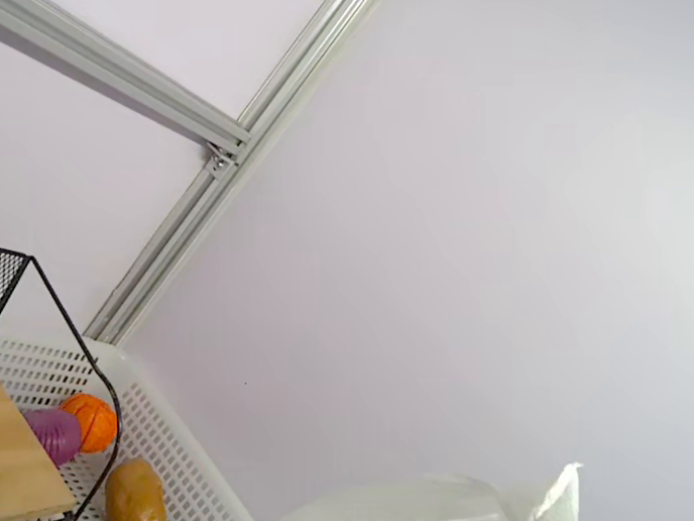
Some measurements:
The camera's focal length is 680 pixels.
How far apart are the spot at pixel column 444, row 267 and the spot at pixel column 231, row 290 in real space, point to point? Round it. 27 cm or so.
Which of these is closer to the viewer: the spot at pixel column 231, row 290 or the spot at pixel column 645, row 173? Looks like the spot at pixel column 645, row 173.
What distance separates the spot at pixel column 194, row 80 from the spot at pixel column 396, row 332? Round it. roughly 34 cm
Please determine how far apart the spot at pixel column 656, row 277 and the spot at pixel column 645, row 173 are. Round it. Estimated: 10 cm.
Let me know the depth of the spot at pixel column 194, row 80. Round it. It's about 73 cm away.
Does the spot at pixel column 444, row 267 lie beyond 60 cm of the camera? yes
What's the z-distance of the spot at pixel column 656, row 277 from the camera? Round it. Close to 69 cm.
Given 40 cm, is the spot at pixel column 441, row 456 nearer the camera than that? no
